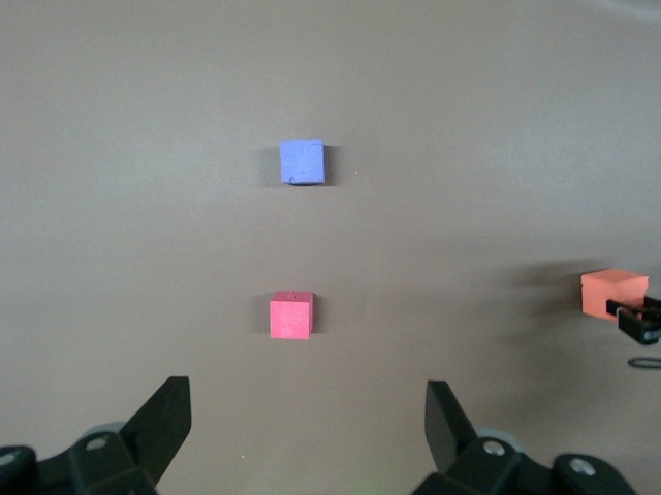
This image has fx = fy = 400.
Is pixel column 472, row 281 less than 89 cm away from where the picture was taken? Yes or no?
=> Yes
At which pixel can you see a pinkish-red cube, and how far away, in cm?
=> column 291, row 314, 60.9 cm
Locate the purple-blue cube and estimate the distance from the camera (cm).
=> column 303, row 163, 57.7 cm
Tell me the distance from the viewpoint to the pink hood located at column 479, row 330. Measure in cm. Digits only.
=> Not found
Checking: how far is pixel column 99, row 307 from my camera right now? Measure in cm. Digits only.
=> 67.8
